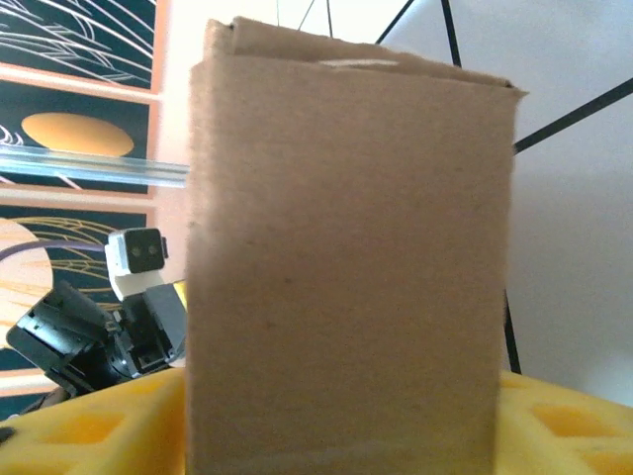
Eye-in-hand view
From where the picture was taken, the spot at pixel <174, 325> is about 320mm away.
From the lens, the end wall at <346, 257> is about 64mm away.
In camera coordinates, the spot at pixel <494, 170> has a depth of 65mm.
From where the picture was taken, the spot at pixel <503, 401> is about 71mm away.
From where the picture was taken, the spot at pixel <444, 242> is about 66mm away.
